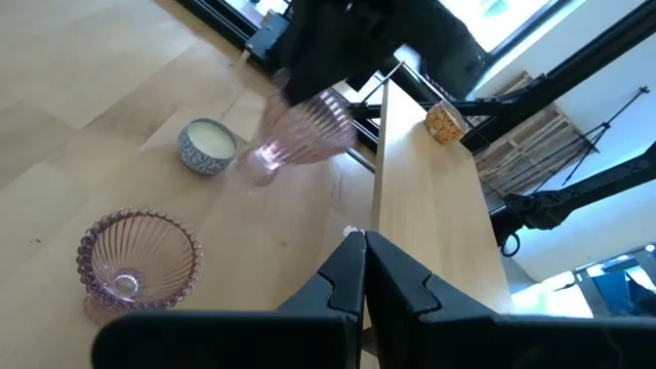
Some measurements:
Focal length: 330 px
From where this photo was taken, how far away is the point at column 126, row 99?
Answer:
About 361 mm from the camera.
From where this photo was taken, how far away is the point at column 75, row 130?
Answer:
About 307 mm from the camera.
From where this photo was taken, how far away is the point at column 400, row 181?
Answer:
About 337 mm from the camera.
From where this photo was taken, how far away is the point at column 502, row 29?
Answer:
About 3012 mm from the camera.
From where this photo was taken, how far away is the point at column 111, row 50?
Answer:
About 385 mm from the camera.
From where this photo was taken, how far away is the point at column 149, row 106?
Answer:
About 377 mm from the camera.
